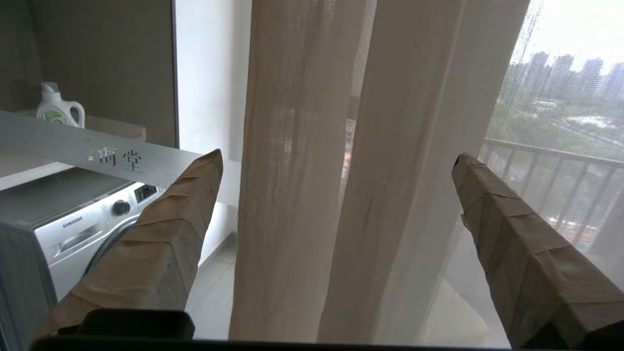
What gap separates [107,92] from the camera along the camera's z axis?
1.518 m

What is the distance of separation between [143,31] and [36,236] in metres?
0.934

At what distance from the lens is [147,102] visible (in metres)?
1.491

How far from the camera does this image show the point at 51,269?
3.292 ft

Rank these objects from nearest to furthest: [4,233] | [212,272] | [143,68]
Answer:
[4,233]
[143,68]
[212,272]

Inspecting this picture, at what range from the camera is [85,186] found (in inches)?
46.73

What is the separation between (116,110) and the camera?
1.541 metres

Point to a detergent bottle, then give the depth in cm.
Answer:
[59,107], 128.2 cm

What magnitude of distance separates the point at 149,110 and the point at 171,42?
13.56 inches

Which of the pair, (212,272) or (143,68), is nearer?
(143,68)

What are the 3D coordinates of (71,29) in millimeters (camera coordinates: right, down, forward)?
(-1141, -705, 1448)

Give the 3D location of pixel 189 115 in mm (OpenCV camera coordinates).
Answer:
(-636, -327, 1582)

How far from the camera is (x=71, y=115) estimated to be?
1.328 meters

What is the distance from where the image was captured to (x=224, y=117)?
192.4 centimetres

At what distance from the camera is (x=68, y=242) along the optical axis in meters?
1.046

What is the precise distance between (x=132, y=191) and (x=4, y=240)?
406 millimetres

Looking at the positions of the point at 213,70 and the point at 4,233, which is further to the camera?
the point at 213,70

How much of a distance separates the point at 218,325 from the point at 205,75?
1328 millimetres
